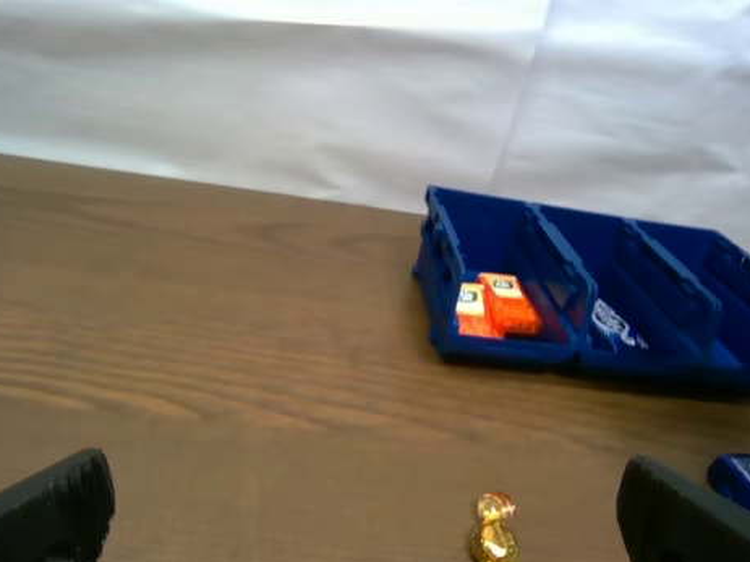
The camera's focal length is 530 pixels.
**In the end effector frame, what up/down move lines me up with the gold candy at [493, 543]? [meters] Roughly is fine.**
down: 0.15m

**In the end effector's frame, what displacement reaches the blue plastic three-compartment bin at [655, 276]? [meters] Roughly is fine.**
right: 0.23m, down: 0.11m, forward: 0.34m

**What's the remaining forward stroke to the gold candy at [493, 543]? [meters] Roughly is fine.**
approx. 0.11m

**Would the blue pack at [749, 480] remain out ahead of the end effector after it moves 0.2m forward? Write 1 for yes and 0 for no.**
0

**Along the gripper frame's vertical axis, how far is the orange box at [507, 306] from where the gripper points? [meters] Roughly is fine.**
down: 0.12m

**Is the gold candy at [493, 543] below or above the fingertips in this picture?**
below

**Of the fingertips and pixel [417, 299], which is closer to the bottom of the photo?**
the fingertips

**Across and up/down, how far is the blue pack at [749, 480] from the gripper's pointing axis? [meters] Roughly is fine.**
right: 0.23m, down: 0.17m

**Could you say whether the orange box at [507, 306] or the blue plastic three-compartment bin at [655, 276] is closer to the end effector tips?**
the orange box

